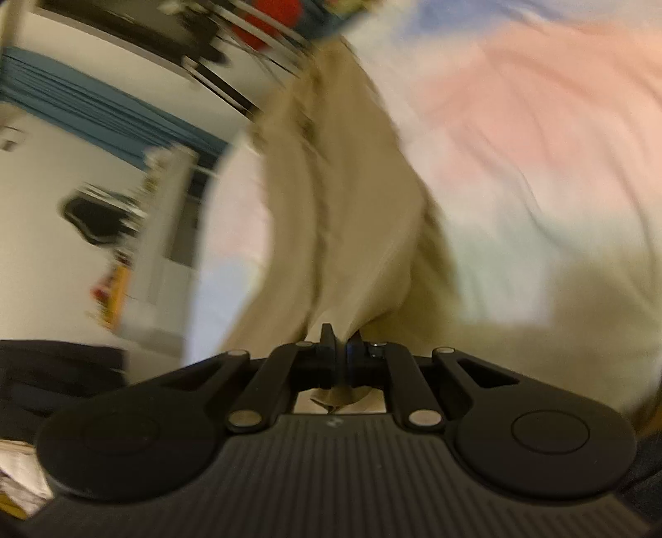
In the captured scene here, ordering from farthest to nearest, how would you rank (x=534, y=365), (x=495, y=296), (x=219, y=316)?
(x=219, y=316) > (x=495, y=296) > (x=534, y=365)

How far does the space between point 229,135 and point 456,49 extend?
192.9 centimetres

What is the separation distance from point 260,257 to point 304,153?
0.573 feet

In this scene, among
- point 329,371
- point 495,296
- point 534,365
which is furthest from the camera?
point 495,296

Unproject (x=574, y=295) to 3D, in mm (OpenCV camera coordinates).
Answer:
(153, 24, 153)

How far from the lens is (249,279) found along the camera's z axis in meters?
0.478

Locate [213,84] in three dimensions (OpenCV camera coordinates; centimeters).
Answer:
(-52.6, -74.3, 108.5)

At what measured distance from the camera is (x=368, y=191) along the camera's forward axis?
0.990 ft

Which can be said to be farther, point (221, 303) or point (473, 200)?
point (221, 303)

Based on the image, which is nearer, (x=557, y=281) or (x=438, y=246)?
(x=557, y=281)

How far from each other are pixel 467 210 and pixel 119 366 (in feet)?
4.606

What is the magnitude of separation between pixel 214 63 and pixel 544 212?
6.186ft

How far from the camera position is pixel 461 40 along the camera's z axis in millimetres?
297

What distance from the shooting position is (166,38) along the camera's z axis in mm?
1327

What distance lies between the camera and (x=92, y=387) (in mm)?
867

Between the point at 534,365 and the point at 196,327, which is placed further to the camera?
the point at 196,327

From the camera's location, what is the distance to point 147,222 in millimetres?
1340

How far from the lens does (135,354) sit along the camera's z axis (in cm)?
131.6

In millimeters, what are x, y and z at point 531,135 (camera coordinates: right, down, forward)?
(164, -103, 206)

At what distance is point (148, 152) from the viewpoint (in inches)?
64.83

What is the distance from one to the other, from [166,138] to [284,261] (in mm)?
1901

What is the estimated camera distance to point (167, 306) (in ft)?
4.056

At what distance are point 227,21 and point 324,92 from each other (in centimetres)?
83.1
